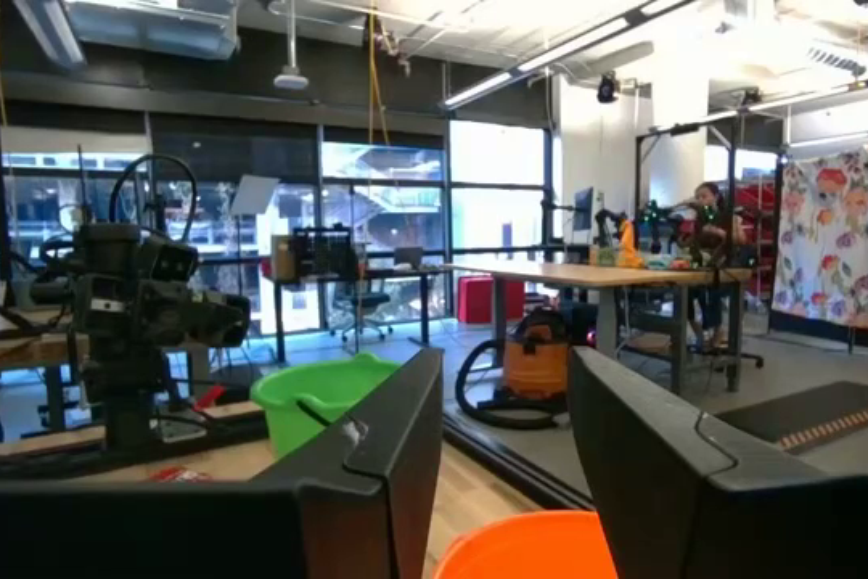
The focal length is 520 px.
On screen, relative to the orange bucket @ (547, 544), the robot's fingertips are higher.
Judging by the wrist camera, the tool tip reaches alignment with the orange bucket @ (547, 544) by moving down.
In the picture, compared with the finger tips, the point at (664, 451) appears lower.
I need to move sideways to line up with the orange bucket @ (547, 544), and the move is 35 mm right.
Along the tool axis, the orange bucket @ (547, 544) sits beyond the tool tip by 134 mm.
